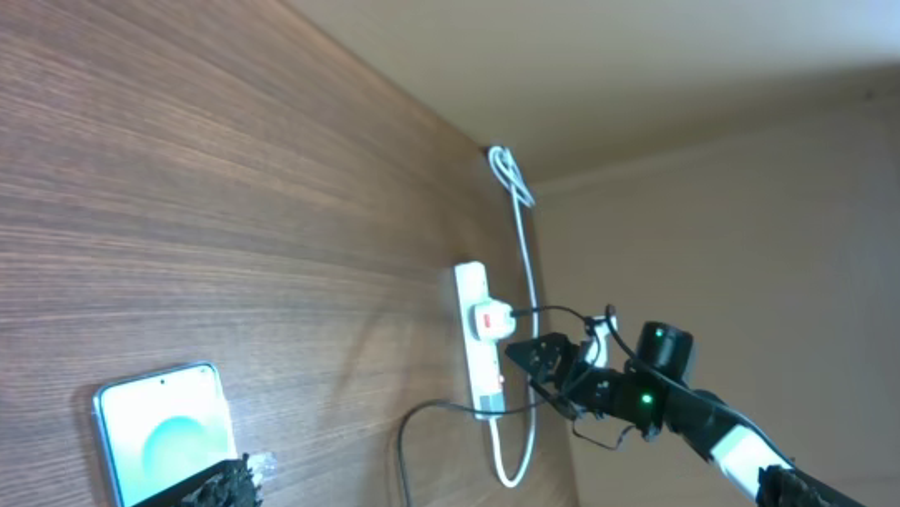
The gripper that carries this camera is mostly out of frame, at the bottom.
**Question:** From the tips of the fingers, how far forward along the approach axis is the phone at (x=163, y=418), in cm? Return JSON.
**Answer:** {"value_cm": 16.5}

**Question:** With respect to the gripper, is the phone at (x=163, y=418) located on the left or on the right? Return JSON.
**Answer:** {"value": "left"}

